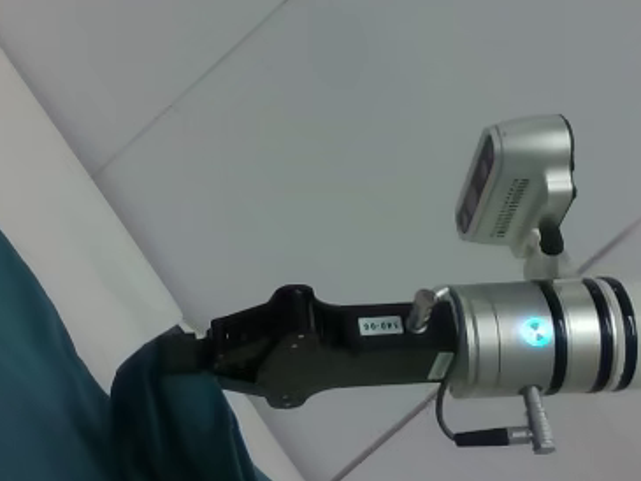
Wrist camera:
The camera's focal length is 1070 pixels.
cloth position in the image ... x=199, y=467
